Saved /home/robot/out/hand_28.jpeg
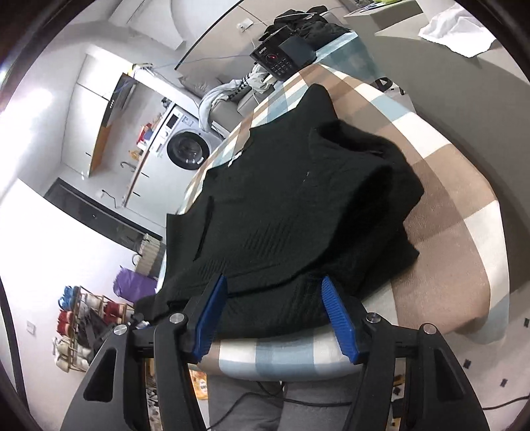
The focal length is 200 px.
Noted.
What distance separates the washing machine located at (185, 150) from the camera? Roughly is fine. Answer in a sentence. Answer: Relative to the camera, the washing machine located at (185, 150) sits at a depth of 2.1 m.
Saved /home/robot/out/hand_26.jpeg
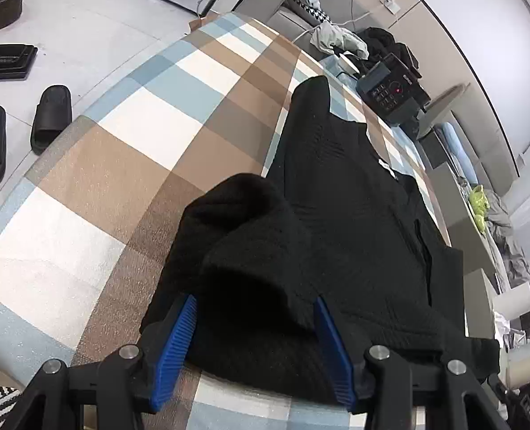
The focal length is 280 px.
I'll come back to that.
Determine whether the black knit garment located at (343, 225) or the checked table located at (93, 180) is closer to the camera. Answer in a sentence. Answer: Of the checked table located at (93, 180) and the black knit garment located at (343, 225), the one nearer the lens is the checked table.
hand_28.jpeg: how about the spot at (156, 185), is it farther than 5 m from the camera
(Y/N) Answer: N
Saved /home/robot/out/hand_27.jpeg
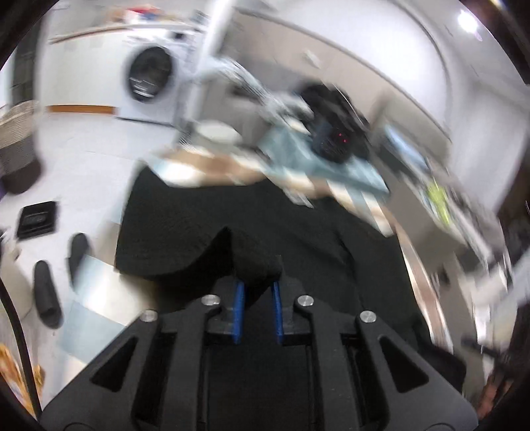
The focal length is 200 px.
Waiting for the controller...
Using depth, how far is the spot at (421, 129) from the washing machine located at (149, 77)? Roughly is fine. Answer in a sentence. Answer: Measured point to point, the spot at (421, 129) and the washing machine located at (149, 77) are 3.9 m apart.
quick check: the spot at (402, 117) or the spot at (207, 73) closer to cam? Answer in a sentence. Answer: Comparing how far the spot at (402, 117) and the spot at (207, 73) are from the camera, the nearer is the spot at (207, 73).
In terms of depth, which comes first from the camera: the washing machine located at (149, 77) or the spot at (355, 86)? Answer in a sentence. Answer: Between the washing machine located at (149, 77) and the spot at (355, 86), the lens is nearest to the washing machine located at (149, 77).
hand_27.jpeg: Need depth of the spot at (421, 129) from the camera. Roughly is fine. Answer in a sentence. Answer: Looking through the camera, the spot at (421, 129) is about 2.4 m away.
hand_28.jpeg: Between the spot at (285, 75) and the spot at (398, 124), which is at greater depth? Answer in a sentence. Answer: From the camera's viewpoint, the farther of the spot at (285, 75) and the spot at (398, 124) is the spot at (285, 75).
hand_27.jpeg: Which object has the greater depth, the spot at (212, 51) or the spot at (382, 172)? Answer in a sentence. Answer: Of the spot at (212, 51) and the spot at (382, 172), the more remote from the camera is the spot at (382, 172).
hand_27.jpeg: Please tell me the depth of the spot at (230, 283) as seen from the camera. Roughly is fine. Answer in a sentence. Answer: The image puts the spot at (230, 283) at a depth of 0.1 m.
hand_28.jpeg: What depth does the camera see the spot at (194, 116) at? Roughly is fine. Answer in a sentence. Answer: The z-distance from the camera to the spot at (194, 116) is 1.8 m.
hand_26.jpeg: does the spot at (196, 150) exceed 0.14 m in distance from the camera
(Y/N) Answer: Y
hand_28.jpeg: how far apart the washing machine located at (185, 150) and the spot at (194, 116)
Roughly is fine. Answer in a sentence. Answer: The distance separating the washing machine located at (185, 150) and the spot at (194, 116) is roughly 0.4 m.
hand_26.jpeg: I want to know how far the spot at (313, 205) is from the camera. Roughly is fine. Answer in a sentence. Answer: Seen from the camera, the spot at (313, 205) lies at a depth of 0.3 m.
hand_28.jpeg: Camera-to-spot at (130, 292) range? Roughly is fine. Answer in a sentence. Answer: The spot at (130, 292) has a depth from the camera of 1.3 m.
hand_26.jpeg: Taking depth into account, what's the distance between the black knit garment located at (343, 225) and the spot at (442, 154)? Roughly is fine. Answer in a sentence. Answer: The distance separating the black knit garment located at (343, 225) and the spot at (442, 154) is roughly 2.9 m.
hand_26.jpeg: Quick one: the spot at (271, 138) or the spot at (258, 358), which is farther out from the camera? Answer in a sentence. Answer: Given the spot at (258, 358) and the spot at (271, 138), the farther one from the lens is the spot at (271, 138).
